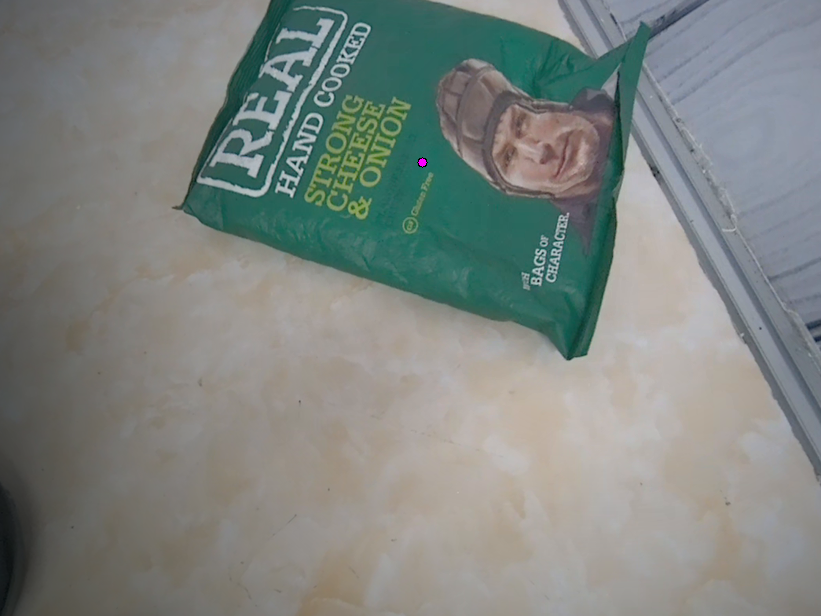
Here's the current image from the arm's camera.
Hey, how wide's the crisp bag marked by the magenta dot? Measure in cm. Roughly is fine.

24

